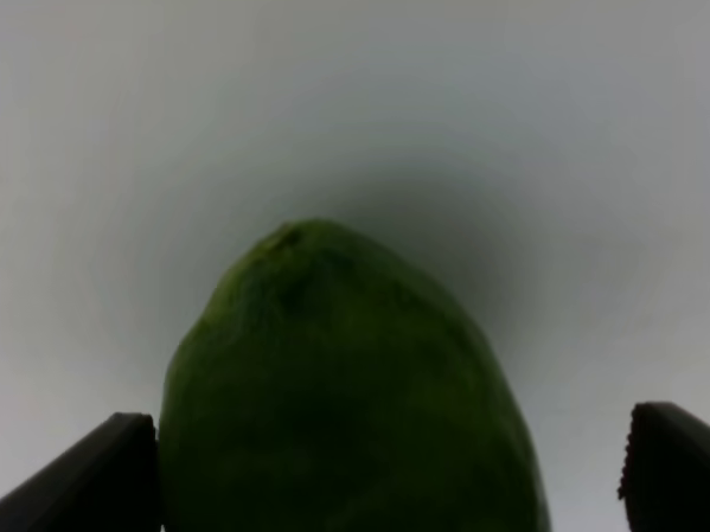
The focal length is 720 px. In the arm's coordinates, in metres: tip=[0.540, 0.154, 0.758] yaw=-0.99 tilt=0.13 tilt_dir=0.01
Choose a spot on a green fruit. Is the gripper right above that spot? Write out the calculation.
Green fruit: at (338, 401)
Going straight down, the gripper lands at: (393, 429)
Offset right in the picture ≈ -0.010 m
Offset up in the picture ≈ 0.017 m
Picture right, in the arm's axes = (cos(yaw), sin(yaw)) = (cos(-0.99), sin(-0.99)) = (0.549, -0.836)
Picture up, in the arm's axes = (-sin(yaw), cos(yaw)) = (0.836, 0.549)
Move = offset right × picture right + offset up × picture up = -0.010 × (0.549, -0.836) + 0.017 × (0.836, 0.549) = (0.009, 0.018) m
New position = tip + move = (0.540, 0.154) + (0.009, 0.018) = (0.549, 0.172) m
Length of the move = √(0.009² + 0.018²) = 0.02012 m
Lined up (within 0.02 m)? 0.02012 ≥ 0.02, so no
